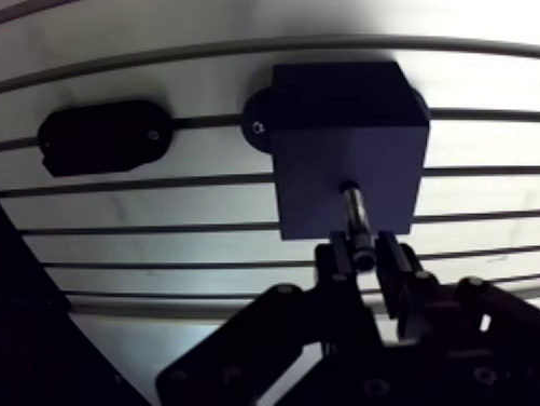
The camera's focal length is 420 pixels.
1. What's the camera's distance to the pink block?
Pink block not visible
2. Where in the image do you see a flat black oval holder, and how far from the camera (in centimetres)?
101,135, 25 centimeters
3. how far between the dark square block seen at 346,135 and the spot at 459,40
Approx. 11 centimeters
